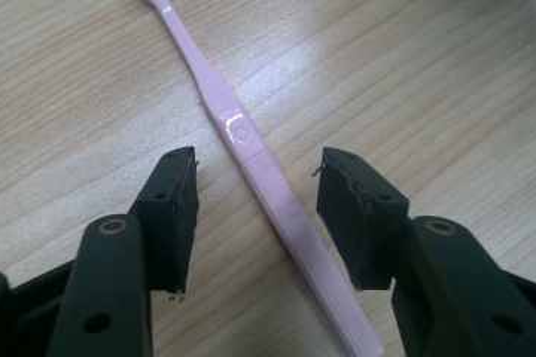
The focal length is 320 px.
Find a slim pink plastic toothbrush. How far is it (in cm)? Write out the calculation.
Pixel: (246, 145)
Opposite edges: (251, 185), (279, 169)
Size in the image = √((279 - 251)² + (185 - 169)²) = 32 px
Physical size ≈ 1.3 cm
Distance from the camera = focal length × physical size / size in the image = 320 × 1.3 / 32 = 13.0 cm
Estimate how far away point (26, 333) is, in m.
0.060
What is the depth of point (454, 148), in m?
0.131
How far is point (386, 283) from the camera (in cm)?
8.1
